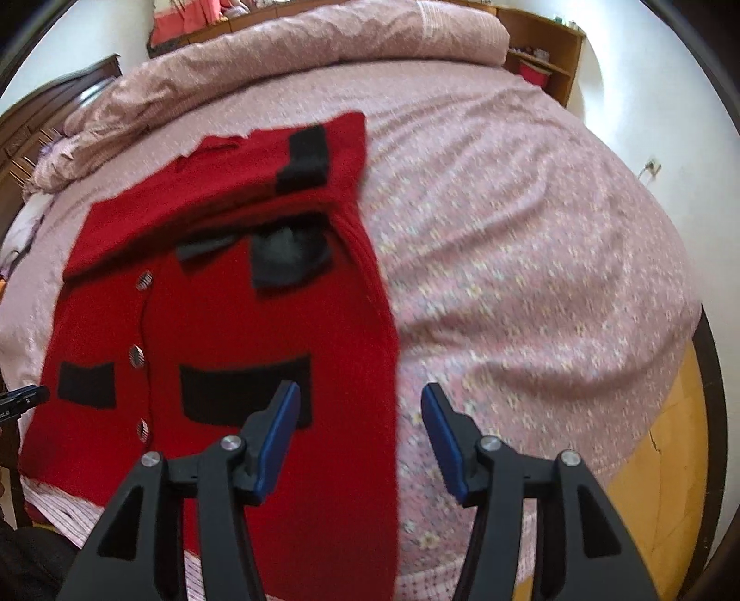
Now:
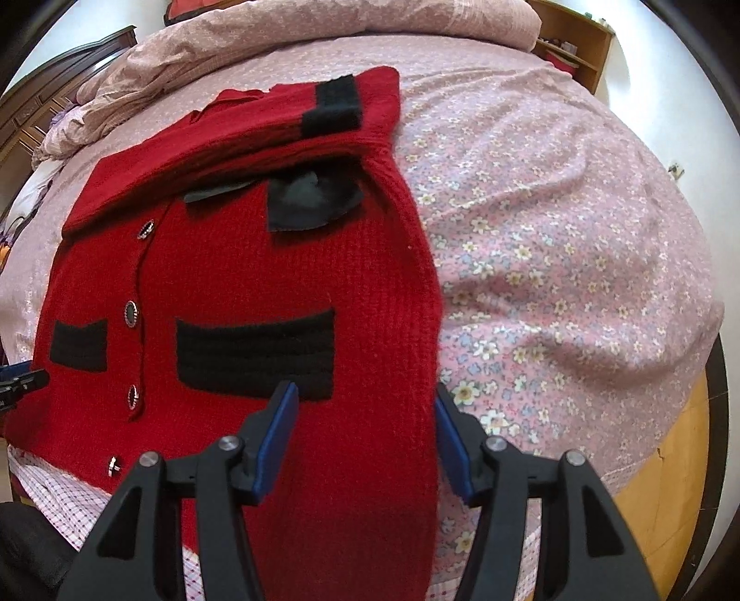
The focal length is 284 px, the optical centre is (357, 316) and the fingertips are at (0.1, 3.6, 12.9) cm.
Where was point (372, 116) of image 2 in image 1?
[338, 170]
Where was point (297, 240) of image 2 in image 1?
[277, 292]
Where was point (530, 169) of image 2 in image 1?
[488, 203]
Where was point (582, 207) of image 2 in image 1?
[539, 235]
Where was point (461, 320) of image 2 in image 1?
[420, 354]
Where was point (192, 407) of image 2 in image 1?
[197, 438]
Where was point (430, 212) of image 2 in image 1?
[391, 260]
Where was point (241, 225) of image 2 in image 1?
[229, 278]
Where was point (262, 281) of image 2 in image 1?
[250, 329]
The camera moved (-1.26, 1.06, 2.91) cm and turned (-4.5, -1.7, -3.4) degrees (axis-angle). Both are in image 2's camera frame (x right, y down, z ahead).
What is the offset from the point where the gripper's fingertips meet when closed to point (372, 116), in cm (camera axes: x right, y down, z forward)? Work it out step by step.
Same point in image 1: (338, 170)
Lens distortion: too large to triangulate
Depth by eye: about 17.1 cm
Right of the camera: about 1.1 cm
Down from the camera: about -14.8 cm
Offset = (right, down, depth) - fingertips = (1.1, -14.8, 17.1) - (0.1, 3.6, 12.9) = (1.0, -18.4, 4.2) cm
Between the fingers? no
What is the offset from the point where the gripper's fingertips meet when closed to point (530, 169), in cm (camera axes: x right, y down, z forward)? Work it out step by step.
Same point in image 1: (488, 203)
Lens distortion: too large to triangulate
Depth by eye: about 17.6 cm
Right of the camera: about 14.0 cm
Down from the camera: about -12.0 cm
Offset = (right, down, depth) - fingertips = (14.0, -12.0, 17.6) - (0.1, 3.6, 12.9) = (13.9, -15.6, 4.7) cm
Between the fingers? no
